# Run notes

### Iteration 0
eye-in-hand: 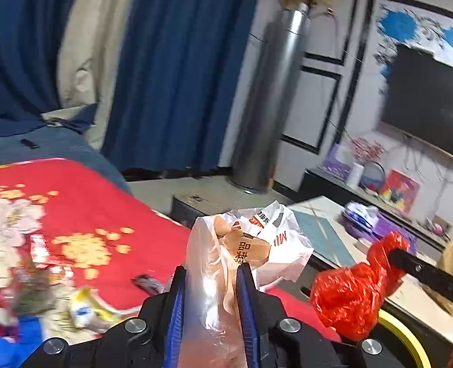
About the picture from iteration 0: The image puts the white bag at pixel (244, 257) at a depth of 119 mm.

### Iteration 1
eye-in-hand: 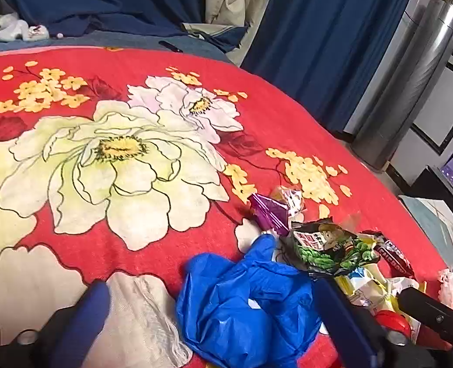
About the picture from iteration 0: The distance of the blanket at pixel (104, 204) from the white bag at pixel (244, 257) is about 415 mm.

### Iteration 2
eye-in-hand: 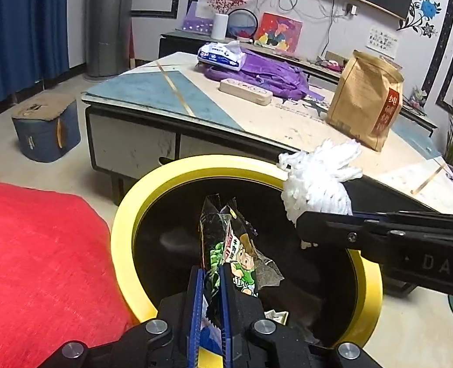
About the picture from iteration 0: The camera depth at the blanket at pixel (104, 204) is 462 mm.

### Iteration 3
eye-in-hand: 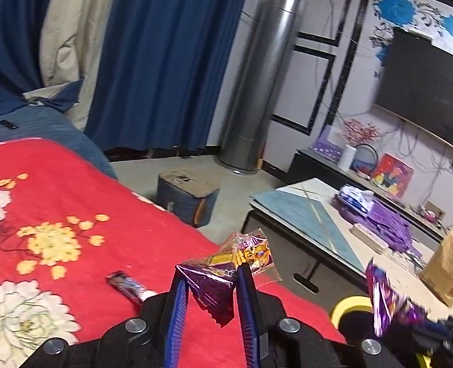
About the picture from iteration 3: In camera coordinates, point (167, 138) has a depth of 2157 mm.

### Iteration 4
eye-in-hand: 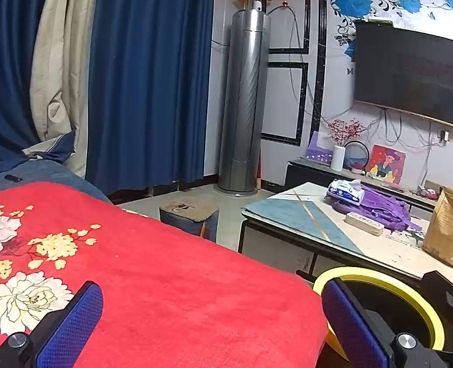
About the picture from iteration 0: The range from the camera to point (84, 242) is 348 mm.
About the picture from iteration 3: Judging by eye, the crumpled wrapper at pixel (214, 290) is 113 mm from the camera.
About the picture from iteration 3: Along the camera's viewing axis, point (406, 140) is 1815 mm out.
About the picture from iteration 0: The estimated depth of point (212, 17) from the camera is 1862 mm.
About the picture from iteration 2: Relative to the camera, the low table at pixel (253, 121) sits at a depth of 662 mm.
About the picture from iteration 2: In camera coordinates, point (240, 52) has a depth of 884 mm.
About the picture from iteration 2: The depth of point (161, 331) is 71 mm.
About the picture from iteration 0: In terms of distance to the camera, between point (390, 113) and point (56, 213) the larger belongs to point (390, 113).
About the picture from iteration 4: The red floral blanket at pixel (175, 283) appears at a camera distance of 305 mm.
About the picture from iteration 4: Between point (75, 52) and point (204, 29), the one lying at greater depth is point (204, 29).
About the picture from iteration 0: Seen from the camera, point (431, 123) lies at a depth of 1646 mm.
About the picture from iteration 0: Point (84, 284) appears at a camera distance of 278 mm.
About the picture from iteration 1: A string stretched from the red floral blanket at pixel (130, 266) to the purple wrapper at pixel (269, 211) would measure 96 mm.
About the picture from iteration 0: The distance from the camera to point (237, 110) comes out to 2517 mm.
